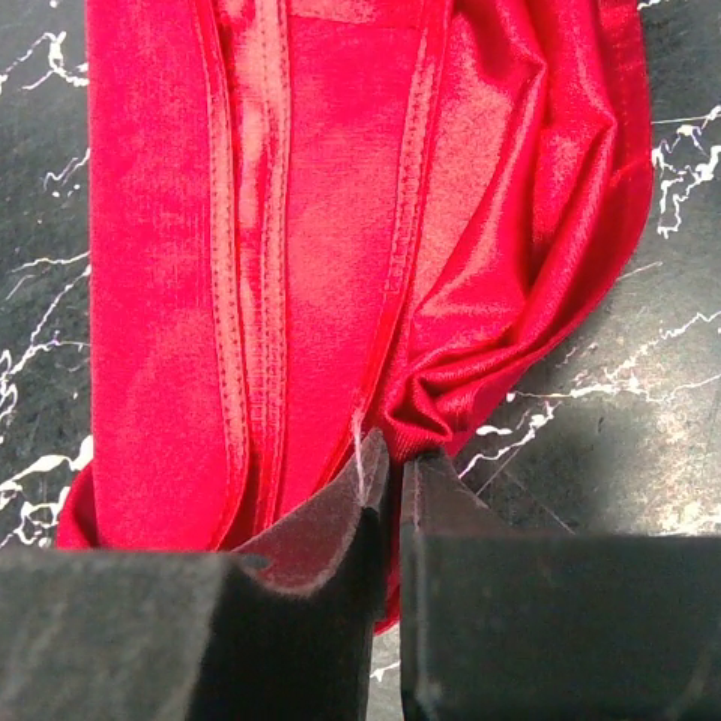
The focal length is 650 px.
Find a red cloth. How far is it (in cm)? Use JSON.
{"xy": [373, 179], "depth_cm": 19.6}
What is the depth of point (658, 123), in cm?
18.7
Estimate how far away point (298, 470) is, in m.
0.192
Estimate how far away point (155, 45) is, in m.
0.209
